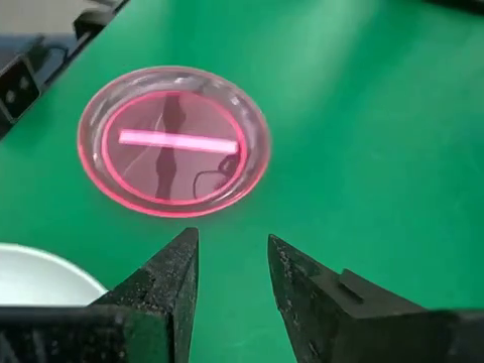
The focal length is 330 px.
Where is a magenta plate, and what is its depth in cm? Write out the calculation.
Position in the image: (173, 140)
Edges: (78, 142), (269, 142)
Size in pixels = 269 - 78 = 191 px
Physical size ≈ 15.6 cm
Distance from the camera = focal length * physical size / size in pixels = 330 * 15.6 / 191 = 27.0 cm
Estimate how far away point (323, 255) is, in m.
0.237
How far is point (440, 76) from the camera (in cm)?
37.4
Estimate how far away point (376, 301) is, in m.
0.060
